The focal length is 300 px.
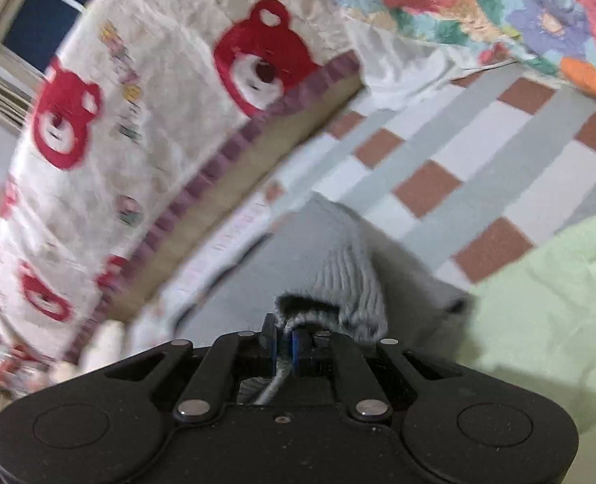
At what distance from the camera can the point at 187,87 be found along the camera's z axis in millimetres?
494

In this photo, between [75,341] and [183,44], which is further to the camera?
[75,341]

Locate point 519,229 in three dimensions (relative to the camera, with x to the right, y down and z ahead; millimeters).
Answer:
(204, -13, 222)

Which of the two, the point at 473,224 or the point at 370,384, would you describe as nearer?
the point at 370,384

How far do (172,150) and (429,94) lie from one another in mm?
495

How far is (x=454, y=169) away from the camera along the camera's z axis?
31.1 centimetres

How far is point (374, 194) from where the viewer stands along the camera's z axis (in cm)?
38.4

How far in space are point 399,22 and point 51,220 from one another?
0.887m

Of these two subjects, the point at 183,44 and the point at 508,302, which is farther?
the point at 183,44

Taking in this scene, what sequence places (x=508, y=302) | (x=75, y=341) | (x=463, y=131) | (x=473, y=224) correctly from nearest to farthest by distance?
(x=508, y=302) → (x=473, y=224) → (x=463, y=131) → (x=75, y=341)

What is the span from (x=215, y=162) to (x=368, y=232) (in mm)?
385

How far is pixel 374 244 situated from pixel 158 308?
23.58 inches

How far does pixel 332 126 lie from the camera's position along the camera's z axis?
22.28 inches

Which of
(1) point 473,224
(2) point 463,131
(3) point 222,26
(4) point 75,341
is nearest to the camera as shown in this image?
(1) point 473,224

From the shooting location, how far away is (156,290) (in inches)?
30.33

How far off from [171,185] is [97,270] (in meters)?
0.326

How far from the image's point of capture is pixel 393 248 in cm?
31.5

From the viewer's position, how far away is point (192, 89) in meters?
0.498

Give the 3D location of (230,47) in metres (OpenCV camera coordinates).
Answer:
(-0.116, -0.351, 0.448)

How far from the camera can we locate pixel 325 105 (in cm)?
57.0

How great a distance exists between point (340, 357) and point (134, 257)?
2.457ft

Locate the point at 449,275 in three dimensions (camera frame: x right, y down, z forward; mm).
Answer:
(141, 30, 254)

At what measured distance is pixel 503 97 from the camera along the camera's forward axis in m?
0.299
